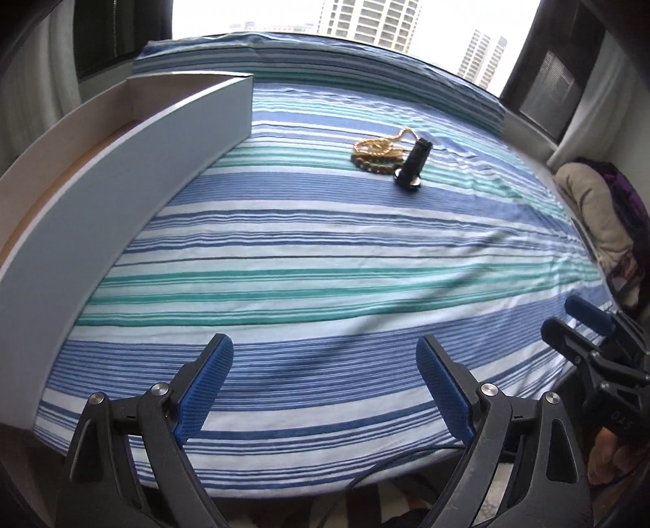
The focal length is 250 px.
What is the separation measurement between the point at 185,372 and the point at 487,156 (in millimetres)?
695

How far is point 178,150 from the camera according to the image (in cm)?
20.8

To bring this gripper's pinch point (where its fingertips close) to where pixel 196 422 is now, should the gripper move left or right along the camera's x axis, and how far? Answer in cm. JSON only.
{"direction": "left", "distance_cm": 4.3}

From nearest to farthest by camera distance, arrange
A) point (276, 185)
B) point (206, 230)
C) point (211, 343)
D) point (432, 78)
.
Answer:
point (211, 343)
point (206, 230)
point (276, 185)
point (432, 78)

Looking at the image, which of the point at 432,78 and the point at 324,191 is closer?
the point at 324,191

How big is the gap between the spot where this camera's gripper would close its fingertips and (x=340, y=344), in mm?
59

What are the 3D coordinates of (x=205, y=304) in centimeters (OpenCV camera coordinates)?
(-9.3, 2.9, 18.2)

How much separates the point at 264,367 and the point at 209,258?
0.351ft

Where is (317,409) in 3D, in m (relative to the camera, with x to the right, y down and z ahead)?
(-0.003, 0.098, 0.155)

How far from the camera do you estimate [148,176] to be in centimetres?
18.5

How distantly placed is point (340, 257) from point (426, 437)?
17.6 centimetres

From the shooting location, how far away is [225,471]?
0.117m

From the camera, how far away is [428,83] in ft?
1.750

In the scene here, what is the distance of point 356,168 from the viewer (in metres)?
0.318

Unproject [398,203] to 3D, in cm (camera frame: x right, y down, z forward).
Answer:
(9.3, -8.0, 29.1)

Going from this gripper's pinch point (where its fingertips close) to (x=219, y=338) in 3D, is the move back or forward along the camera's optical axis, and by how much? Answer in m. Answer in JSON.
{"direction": "back", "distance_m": 0.029}

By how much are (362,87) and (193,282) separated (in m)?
0.649

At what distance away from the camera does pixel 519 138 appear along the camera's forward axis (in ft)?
2.248

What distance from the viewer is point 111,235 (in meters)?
0.167

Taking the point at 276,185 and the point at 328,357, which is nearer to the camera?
the point at 328,357

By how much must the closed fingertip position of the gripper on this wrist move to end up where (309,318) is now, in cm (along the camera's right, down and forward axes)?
(-1.0, 0.4, 6.2)

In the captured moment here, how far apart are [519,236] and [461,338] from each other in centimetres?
26.1

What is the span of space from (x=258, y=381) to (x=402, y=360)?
0.368 ft

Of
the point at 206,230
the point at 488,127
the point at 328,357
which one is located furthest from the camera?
the point at 488,127

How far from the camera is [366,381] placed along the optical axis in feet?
0.562

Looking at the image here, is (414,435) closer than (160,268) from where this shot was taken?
Yes

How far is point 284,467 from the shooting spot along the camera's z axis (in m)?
0.127
